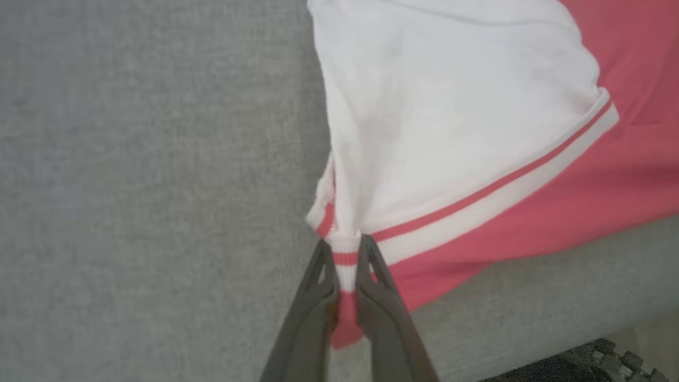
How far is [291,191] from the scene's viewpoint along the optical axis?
125 millimetres

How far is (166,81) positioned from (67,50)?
39 millimetres

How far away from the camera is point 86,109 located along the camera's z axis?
4.53 inches

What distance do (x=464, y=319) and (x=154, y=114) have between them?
0.16 meters

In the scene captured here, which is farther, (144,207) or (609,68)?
(609,68)

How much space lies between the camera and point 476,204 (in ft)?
0.43

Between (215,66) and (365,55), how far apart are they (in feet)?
0.20

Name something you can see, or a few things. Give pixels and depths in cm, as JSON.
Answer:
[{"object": "garment", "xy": [663, 161], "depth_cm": 14.8}]

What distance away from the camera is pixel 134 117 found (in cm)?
11.8

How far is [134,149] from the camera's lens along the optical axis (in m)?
0.12

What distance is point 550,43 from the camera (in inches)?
5.69

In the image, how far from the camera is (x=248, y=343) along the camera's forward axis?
0.12 meters

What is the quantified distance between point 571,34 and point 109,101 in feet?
0.68

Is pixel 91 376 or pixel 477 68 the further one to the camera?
pixel 477 68

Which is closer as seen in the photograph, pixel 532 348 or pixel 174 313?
pixel 174 313

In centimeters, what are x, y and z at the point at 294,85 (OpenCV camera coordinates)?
(-1.9, -4.4, 13.1)

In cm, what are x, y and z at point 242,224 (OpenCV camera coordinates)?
(-3.8, 1.3, 11.9)

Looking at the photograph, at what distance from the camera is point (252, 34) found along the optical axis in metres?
0.13
